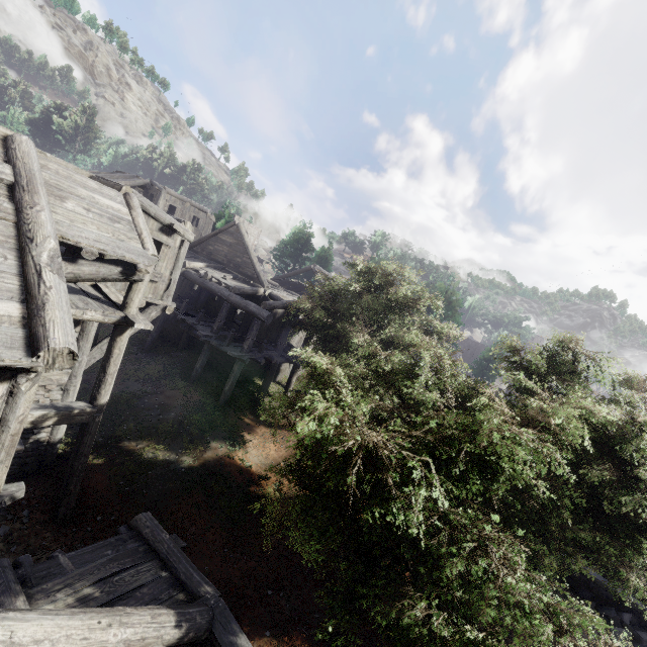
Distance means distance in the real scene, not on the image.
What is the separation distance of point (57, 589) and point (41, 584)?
249 millimetres

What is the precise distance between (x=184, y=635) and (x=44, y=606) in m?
2.00

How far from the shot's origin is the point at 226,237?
21.2 m

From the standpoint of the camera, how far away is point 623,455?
6.38 metres

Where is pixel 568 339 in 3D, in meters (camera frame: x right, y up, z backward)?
(7.05, -0.45, -9.30)

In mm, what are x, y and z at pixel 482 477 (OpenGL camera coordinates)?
(2701, -2616, -5488)

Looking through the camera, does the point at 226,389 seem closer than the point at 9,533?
No

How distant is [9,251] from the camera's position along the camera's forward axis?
552 centimetres

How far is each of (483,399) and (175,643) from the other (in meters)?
5.67

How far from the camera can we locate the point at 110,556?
5625mm

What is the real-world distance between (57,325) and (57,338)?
256 mm

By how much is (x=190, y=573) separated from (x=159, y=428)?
8.69 m

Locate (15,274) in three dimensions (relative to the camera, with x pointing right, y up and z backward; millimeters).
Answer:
(-5066, 807, -5324)

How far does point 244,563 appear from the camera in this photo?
945 cm

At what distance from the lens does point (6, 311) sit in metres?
4.84

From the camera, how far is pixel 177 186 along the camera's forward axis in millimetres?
76000

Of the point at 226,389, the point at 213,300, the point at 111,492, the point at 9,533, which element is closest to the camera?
the point at 9,533

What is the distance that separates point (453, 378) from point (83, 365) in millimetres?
11020

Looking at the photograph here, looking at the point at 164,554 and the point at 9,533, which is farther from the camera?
the point at 9,533

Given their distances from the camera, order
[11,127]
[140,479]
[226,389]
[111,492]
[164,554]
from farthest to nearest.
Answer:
[11,127] → [226,389] → [140,479] → [111,492] → [164,554]

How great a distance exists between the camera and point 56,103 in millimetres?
52844

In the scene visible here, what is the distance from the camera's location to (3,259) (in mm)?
5344

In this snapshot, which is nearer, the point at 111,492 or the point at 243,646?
the point at 243,646
